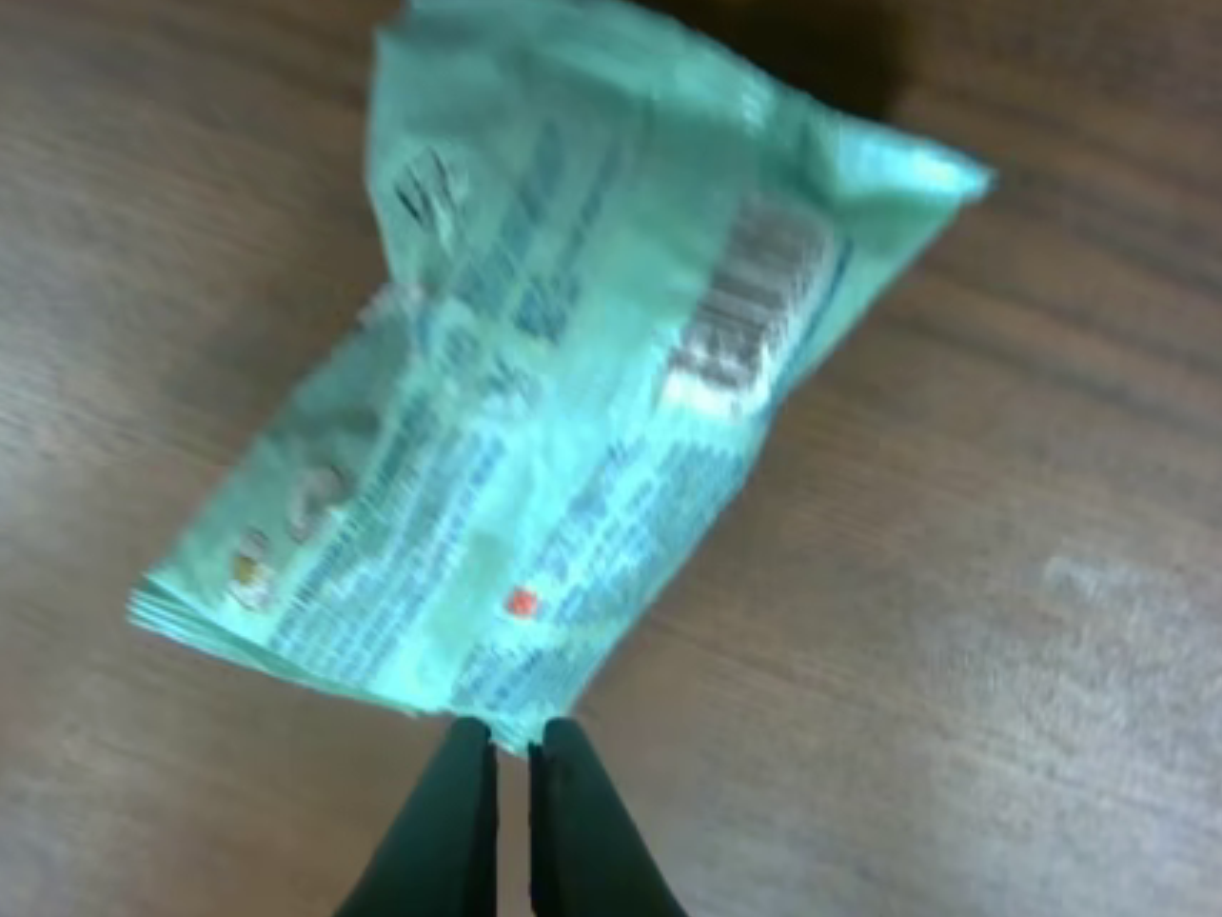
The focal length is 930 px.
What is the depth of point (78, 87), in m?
0.16
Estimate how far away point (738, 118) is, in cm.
11.3
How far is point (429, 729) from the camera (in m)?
0.20
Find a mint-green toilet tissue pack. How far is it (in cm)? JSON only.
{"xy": [649, 218], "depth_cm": 11.1}
